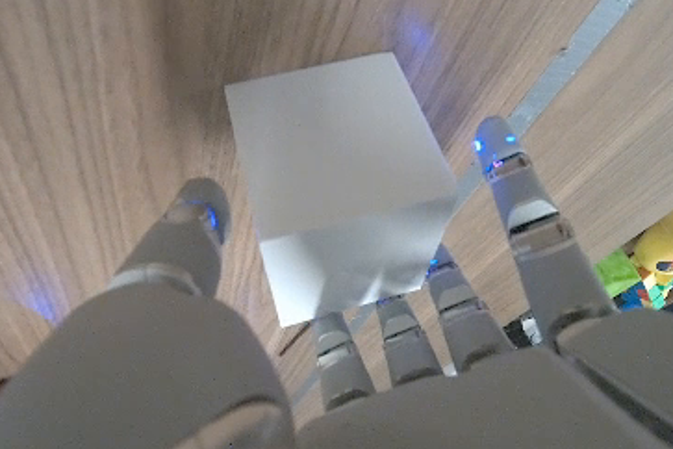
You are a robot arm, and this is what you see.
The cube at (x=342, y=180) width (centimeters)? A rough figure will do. 6 centimetres
